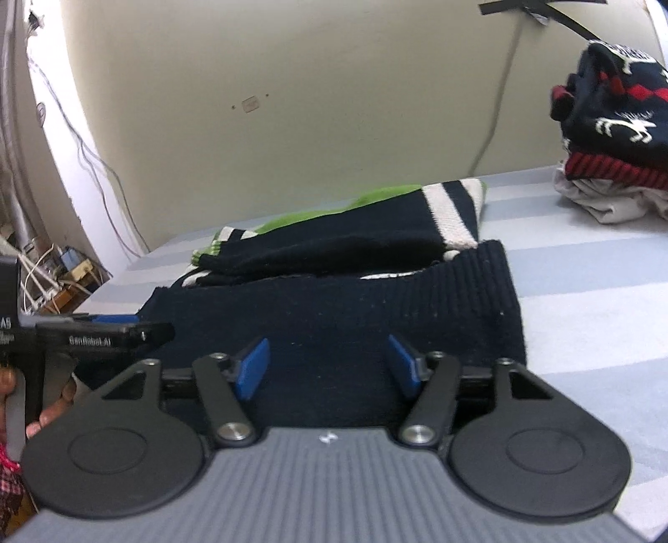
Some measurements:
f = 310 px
Input: What's the distance from my viewpoint to the spot at pixel column 497, row 222, in cm?
Output: 28.5 cm.
Input: So how far away from us is the spot at pixel column 178, row 219 in this picture, in cm?
Output: 81.6 cm.
Input: If I drew a straight line from the spot at pixel column 502, row 239 to the spot at pixel column 101, row 209, how long would it be, in cm?
Output: 112.8 cm.
Input: Can you tell how far the spot at pixel column 182, row 114 is from the camera, in cm?
Output: 62.0 cm.
Input: The spot at pixel column 356, row 181: how much farther than the spot at pixel column 502, row 239, in cm?
Output: 31.2 cm.
Input: Let me know whether the spot at pixel column 322, row 260 is farther from the camera than 70 cm.
Output: No.
Input: What depth would a depth sensor at the camera report for the spot at pixel column 101, row 209, in cm?
Output: 85.1 cm.
Input: distance from the spot at pixel column 497, row 222 to the spot at pixel column 322, row 260, in cm?
Output: 18.4 cm.
